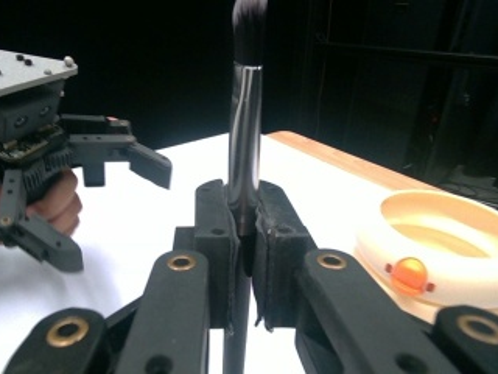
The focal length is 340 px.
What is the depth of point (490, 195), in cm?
166.1
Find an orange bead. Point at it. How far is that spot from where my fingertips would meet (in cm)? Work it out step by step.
Where the fingertips would meet: at (234, 206), depth ~ 11.2 cm
Orange bead: at (411, 275), depth ~ 19.1 cm
Forward = object depth - fingertip depth = 19.1 - 11.2 = 7.9 cm
Right of the fingertips ~ 10.7 cm
Down from the fingertips ~ 4.4 cm
Total distance = sqrt(forward**2 + right**2 + down**2) = sqrt(7.9**2 + 10.7**2 + 4.4**2) = 14.0 cm
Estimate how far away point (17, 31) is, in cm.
80.0
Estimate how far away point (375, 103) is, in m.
1.418
